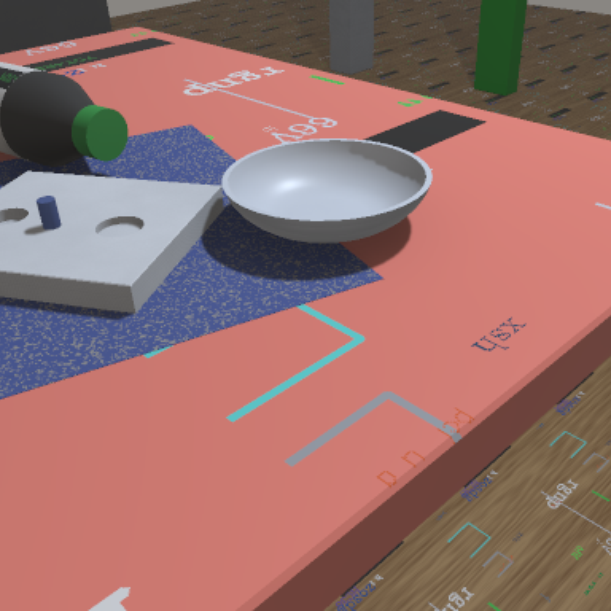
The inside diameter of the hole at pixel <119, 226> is 2.3 cm.
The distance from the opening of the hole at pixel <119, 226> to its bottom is 0.4 cm.
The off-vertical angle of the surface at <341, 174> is 51°.
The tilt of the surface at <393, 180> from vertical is 45°.
